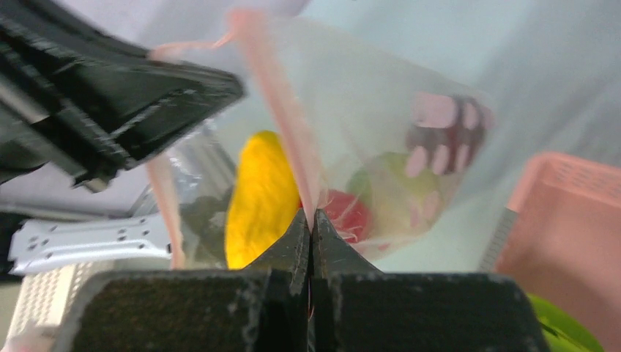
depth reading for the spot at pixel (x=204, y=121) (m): 0.19
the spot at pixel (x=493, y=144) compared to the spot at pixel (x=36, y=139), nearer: spot at pixel (x=36, y=139)
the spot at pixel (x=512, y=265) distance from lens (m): 0.35
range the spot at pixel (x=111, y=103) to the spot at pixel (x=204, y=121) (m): 0.05
